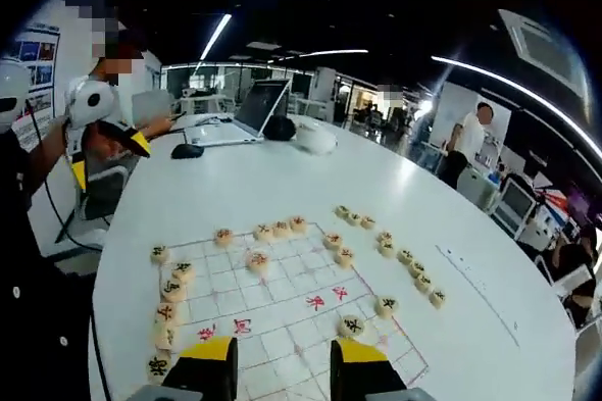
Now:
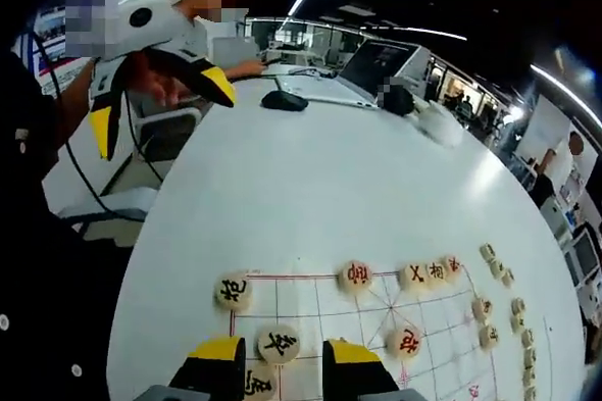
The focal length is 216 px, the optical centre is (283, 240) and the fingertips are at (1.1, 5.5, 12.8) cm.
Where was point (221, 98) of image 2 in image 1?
[145, 153]
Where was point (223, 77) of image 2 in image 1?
[143, 138]
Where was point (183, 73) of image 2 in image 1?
[120, 138]
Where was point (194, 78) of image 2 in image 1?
[127, 141]
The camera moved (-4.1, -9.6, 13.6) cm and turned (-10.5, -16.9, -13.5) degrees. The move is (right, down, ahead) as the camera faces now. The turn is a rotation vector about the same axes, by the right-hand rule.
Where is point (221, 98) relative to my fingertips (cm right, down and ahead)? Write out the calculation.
Same point in image 1: (145, 153)
Lens distortion: too large to triangulate
Depth by eye ≈ 15.0 cm
Right of the camera ≈ -5.3 cm
Down from the camera ≈ -12.1 cm
Offset = (right, down, depth) - fingertips = (-5.3, -12.1, 15.0) - (1.1, 5.5, 12.8) = (-6.4, -17.6, 2.2) cm
If I closed now, would that point be between the fingertips? no
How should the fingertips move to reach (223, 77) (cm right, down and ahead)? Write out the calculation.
Same point in image 1: (143, 138)
Lens distortion: too large to triangulate
Depth by eye ≈ 14.5 cm
Right of the camera ≈ -5.3 cm
Down from the camera ≈ -14.4 cm
Offset = (right, down, depth) - fingertips = (-5.3, -14.4, 14.5) - (1.1, 5.5, 12.8) = (-6.4, -19.9, 1.7) cm
If I closed now, would that point be between the fingertips? no
